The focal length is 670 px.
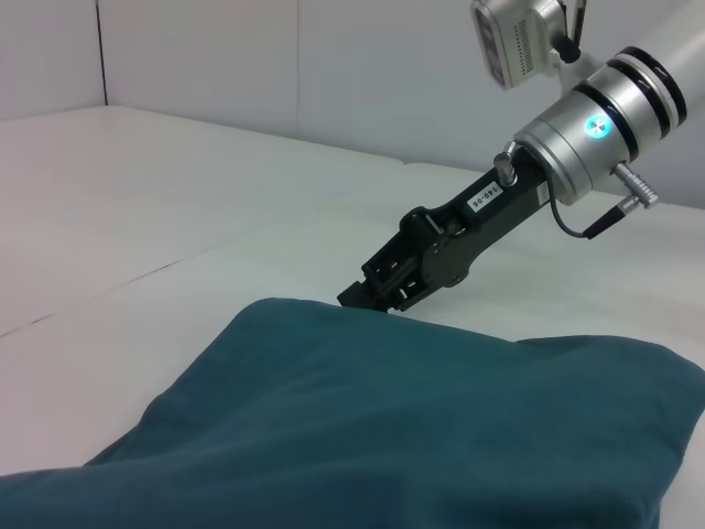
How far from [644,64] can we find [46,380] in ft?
1.289

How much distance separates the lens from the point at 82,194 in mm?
704

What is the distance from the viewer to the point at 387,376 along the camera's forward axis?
39.3 centimetres

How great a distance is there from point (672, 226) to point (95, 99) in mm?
901

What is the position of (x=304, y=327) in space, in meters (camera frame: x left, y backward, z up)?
(0.027, -0.443, -0.038)

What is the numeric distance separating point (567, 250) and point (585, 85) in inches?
8.88

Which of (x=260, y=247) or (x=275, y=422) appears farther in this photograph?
(x=260, y=247)

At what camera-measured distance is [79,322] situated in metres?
0.449

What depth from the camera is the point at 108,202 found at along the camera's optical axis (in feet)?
2.249

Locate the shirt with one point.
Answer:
[419, 431]

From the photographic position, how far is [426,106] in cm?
89.6

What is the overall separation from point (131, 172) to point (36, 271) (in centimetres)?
29.6

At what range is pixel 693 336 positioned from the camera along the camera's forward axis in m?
0.467

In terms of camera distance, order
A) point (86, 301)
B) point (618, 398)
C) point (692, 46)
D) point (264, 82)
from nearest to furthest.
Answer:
point (618, 398), point (692, 46), point (86, 301), point (264, 82)

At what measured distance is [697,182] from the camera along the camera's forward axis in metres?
0.770

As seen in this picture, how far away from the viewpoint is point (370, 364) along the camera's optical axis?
15.93 inches

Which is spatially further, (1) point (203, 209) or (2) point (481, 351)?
(1) point (203, 209)

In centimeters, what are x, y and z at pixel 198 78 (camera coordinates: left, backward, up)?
(23.0, -105.9, 30.0)
